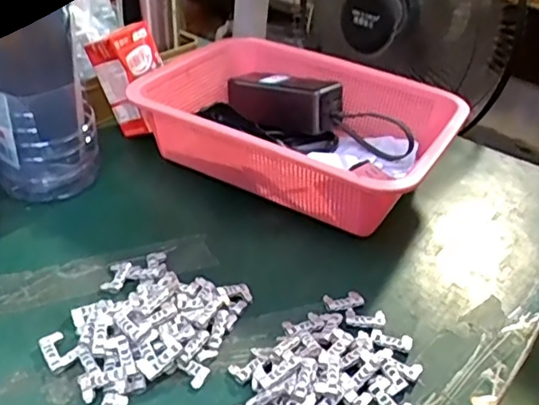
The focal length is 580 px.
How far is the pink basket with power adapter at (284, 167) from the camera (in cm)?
61.2
